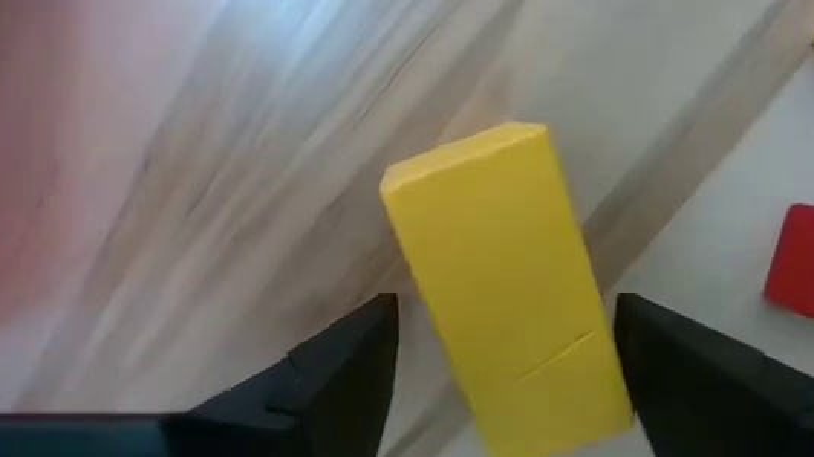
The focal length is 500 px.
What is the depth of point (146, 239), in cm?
10.4
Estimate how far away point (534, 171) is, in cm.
7.7
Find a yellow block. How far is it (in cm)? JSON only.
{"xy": [507, 291], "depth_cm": 8.2}
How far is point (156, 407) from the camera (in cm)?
11.5
